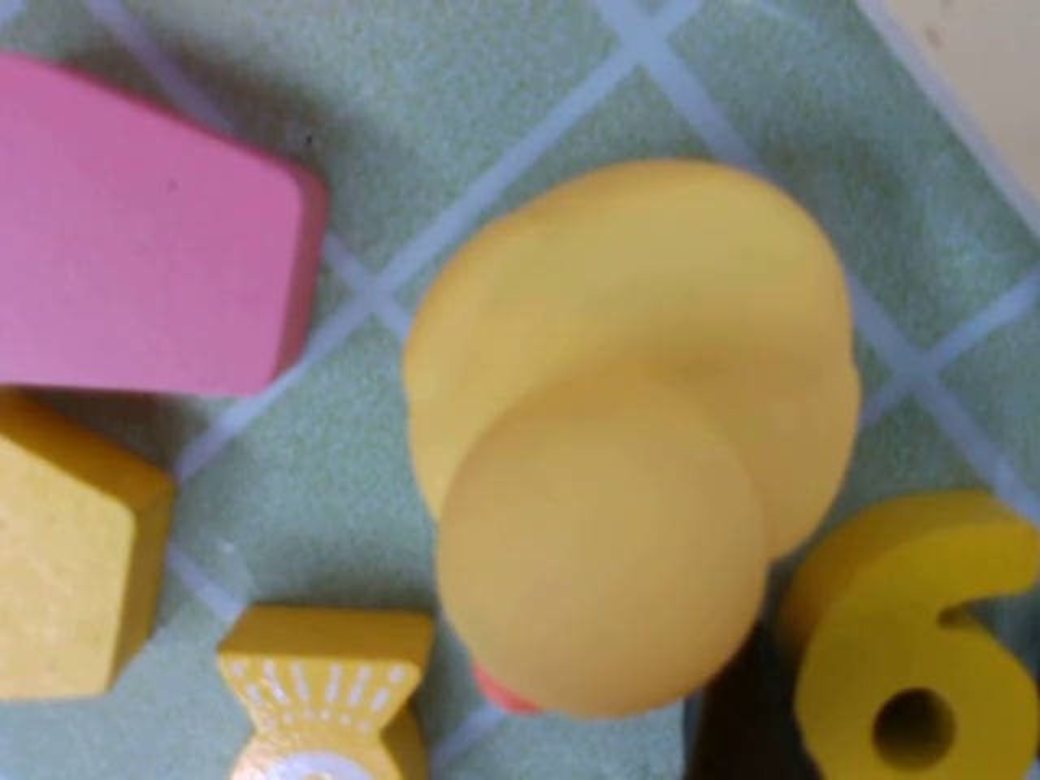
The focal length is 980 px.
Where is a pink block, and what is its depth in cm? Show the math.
Position in the image: (160, 242)
Edges: (149, 391), (165, 110)
Span in pixels = √((165 − 149)² + (391 − 110)²) = 281 px
Physical span ≈ 2.9 cm
Depth = focal length × physical span / span in pixels = 980 × 2.9 / 281 = 10.1 cm
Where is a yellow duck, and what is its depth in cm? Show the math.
Position in the image: (634, 382)
Edges: (588, 176), (694, 688)
Span in pixels = √((694 − 588)² + (688 − 176)²) = 523 px
Physical span ≈ 5.0 cm
Depth = focal length × physical span / span in pixels = 980 × 5.0 / 523 = 9.4 cm
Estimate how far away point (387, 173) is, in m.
0.111
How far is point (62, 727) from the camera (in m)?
0.127
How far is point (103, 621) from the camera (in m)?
0.111
